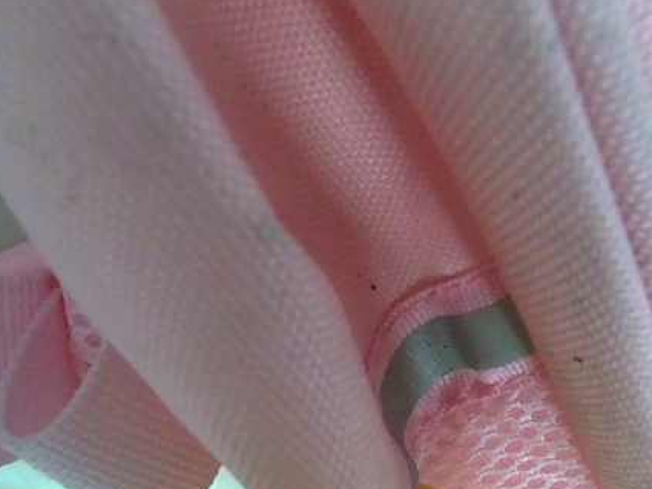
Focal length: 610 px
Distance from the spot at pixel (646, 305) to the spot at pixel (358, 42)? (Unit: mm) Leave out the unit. 44
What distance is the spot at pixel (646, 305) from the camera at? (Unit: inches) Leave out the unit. 2.5
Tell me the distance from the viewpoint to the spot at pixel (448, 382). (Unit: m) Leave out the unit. 0.078
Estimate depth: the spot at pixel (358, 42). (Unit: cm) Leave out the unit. 6.9
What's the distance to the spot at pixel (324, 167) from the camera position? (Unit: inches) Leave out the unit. 2.9
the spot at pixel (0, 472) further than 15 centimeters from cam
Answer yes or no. No
